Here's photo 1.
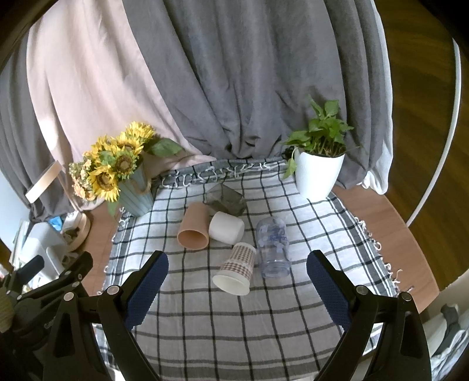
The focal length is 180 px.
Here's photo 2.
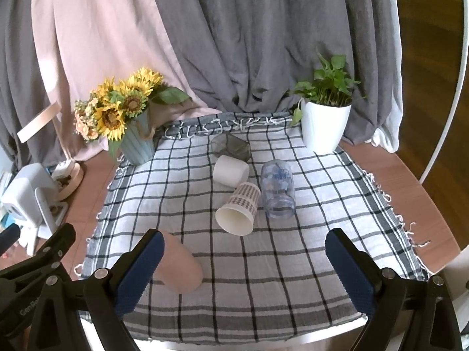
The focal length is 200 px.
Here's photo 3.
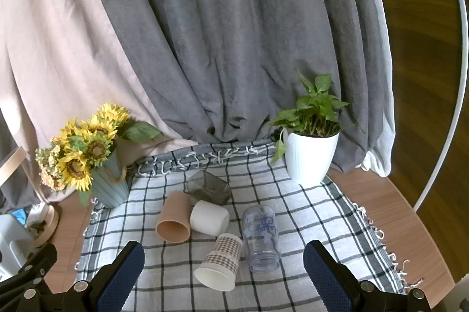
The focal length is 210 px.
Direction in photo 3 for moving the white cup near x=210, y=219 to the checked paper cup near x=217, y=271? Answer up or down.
Down.
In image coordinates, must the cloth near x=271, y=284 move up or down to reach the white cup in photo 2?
Up.
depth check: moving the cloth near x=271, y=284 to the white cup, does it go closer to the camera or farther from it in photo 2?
Farther.
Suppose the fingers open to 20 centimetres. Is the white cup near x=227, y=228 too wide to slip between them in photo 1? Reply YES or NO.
NO.
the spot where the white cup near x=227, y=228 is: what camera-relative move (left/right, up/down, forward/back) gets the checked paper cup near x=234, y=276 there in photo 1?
1.6 centimetres to the left, 7.4 centimetres up and 9.8 centimetres forward.
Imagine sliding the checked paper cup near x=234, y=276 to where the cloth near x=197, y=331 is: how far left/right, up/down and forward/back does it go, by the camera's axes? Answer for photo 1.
7.1 centimetres to the left, 12.2 centimetres down and 1.6 centimetres back.
